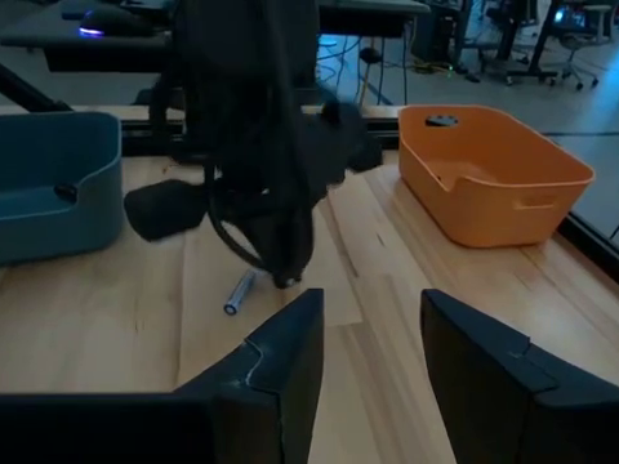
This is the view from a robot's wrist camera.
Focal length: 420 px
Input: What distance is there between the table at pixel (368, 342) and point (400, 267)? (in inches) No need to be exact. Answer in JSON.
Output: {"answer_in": 4}
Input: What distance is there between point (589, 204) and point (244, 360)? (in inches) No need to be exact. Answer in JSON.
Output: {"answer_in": 102}
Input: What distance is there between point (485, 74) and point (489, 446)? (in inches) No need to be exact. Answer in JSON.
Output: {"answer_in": 186}
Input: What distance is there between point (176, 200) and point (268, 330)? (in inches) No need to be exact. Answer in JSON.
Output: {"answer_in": 8}
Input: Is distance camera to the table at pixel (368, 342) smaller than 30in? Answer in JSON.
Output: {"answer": true}
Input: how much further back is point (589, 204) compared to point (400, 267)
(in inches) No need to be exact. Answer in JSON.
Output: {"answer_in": 71}
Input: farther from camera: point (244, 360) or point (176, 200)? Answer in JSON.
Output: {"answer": "point (176, 200)"}
